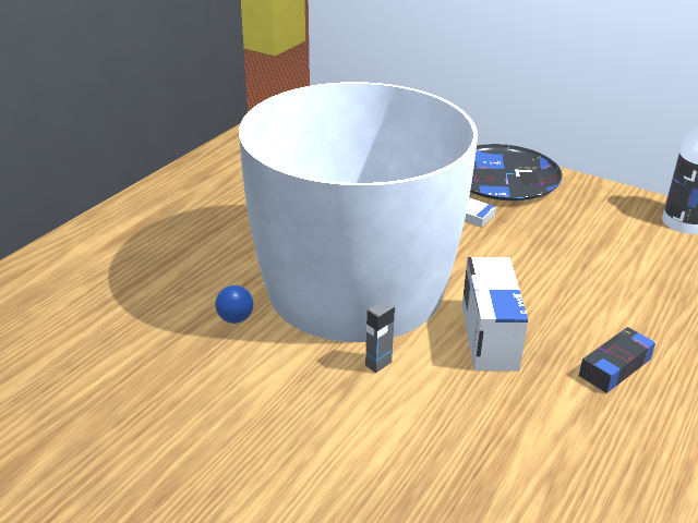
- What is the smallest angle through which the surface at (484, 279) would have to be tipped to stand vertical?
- 90 deg
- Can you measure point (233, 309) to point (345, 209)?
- 19.8 cm
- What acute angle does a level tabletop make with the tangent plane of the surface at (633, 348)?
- 0 deg
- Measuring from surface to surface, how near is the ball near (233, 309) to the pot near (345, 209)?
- 2.0 cm
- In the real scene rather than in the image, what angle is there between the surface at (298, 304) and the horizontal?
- 80 deg
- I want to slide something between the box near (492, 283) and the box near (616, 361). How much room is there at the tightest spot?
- 6.1 cm
